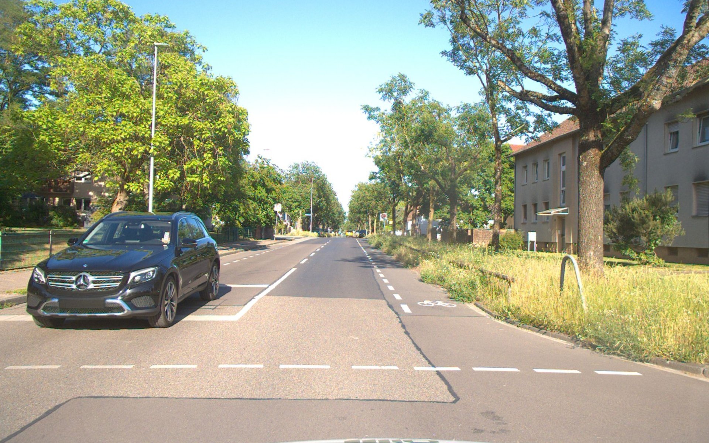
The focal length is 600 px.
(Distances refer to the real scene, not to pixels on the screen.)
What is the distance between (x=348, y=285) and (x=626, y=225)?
12024mm

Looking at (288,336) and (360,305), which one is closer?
(288,336)

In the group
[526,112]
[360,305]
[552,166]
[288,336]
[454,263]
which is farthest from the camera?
[552,166]

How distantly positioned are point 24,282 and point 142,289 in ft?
20.8

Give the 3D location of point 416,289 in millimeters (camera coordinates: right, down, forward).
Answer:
(1346, 1632, 14239)

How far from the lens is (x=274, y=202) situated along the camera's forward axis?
56098 mm

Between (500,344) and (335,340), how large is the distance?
2143 millimetres

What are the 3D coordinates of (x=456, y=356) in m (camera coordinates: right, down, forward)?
(1.12, 1.53, 6.91)

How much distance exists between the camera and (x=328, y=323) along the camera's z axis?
29.5 ft

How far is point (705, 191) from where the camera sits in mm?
24730

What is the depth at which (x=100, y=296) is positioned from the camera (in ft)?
26.9

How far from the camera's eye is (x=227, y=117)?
85.3 feet

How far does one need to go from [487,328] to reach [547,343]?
1129 mm

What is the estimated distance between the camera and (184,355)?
6712 millimetres

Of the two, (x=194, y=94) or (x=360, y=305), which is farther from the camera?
(x=194, y=94)

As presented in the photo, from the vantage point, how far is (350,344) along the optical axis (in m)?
7.37

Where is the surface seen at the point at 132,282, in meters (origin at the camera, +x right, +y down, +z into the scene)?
(-3.15, 0.85, 8.24)

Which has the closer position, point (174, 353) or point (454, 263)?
point (174, 353)

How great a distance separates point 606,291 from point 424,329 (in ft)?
9.26

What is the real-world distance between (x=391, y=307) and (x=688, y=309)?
188 inches

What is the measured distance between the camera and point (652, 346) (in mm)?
7203

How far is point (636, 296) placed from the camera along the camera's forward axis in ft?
26.9

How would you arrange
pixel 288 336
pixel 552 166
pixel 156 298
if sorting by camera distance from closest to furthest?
1. pixel 288 336
2. pixel 156 298
3. pixel 552 166
